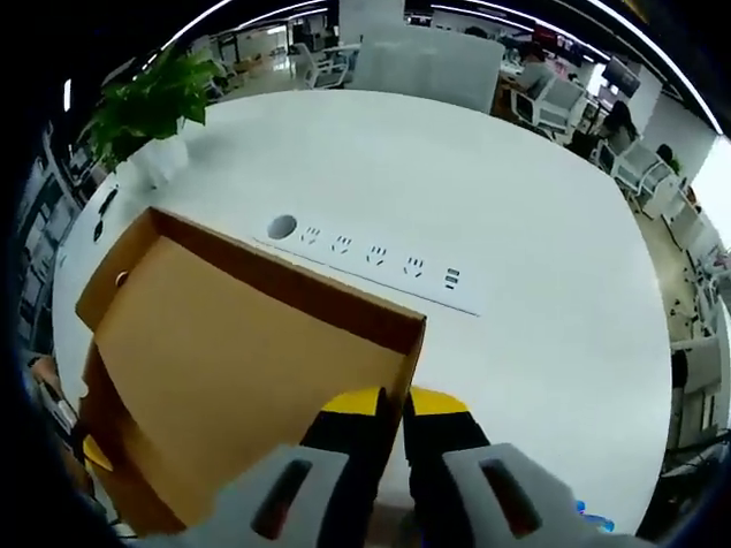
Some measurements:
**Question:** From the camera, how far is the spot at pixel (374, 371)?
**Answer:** 127 mm

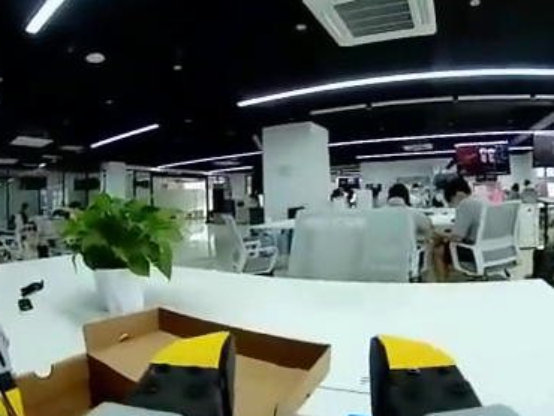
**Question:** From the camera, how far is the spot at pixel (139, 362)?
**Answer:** 351 mm

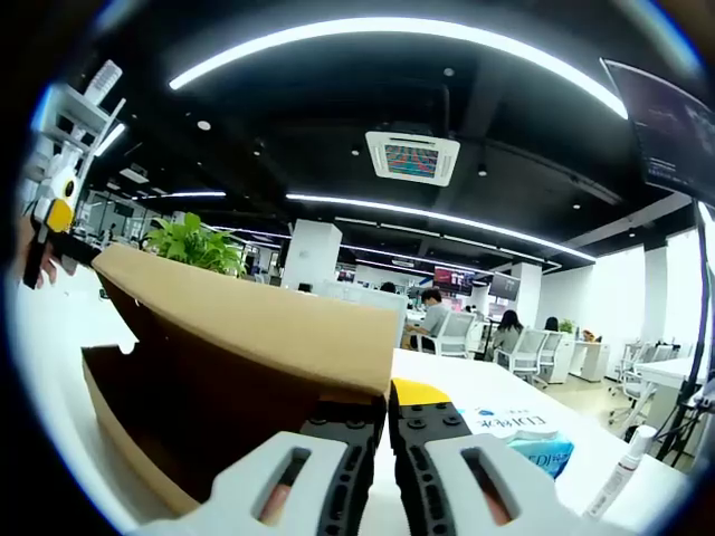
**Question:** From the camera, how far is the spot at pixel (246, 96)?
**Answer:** 1706 mm

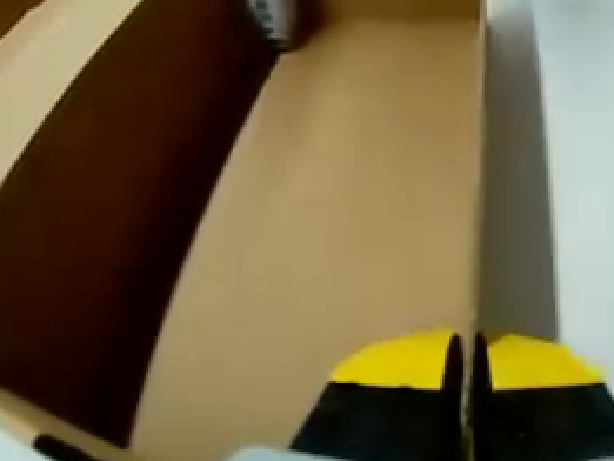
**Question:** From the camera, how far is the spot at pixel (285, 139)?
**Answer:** 256 mm

